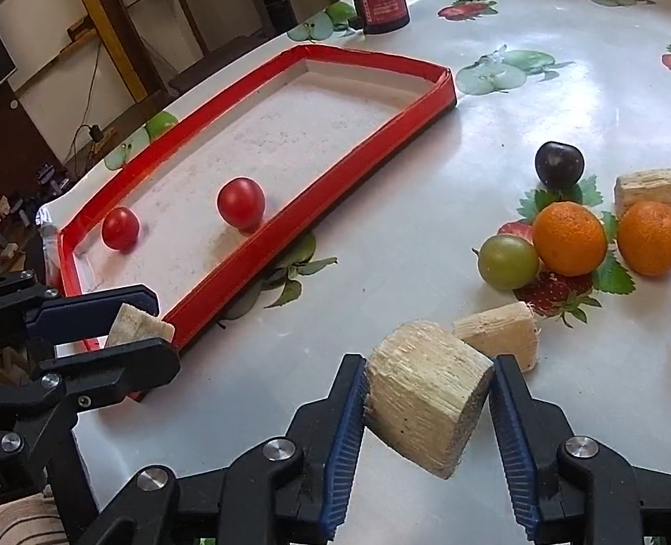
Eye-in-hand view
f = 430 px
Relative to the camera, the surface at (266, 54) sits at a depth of 45.5 centimetres.
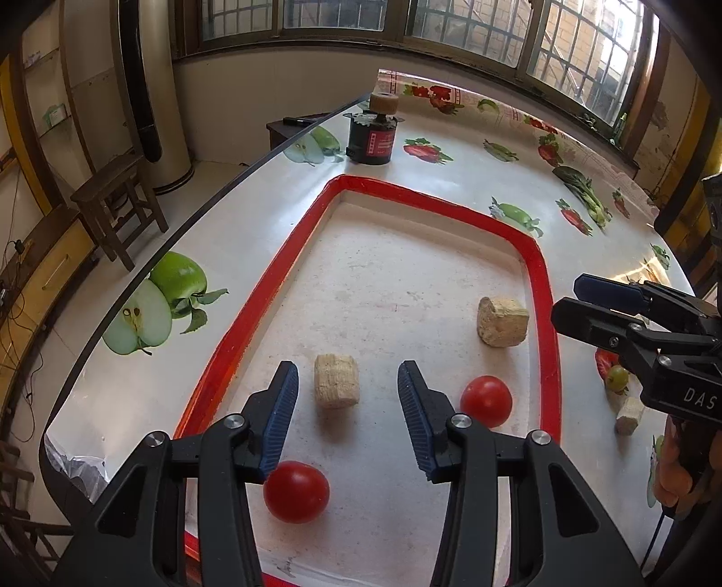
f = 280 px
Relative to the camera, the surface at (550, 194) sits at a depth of 35.5 centimetres.
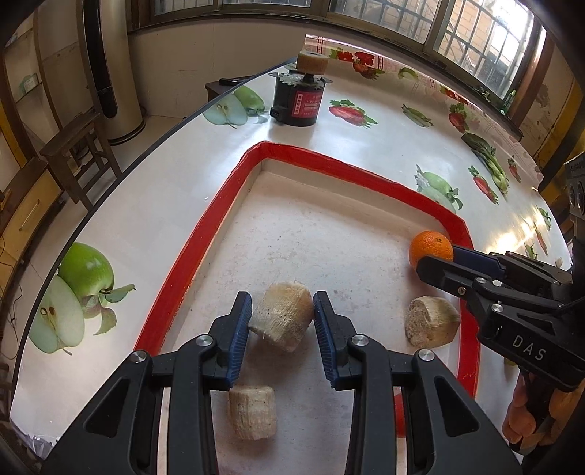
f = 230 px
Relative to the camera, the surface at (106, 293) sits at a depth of 11.6 centimetres.
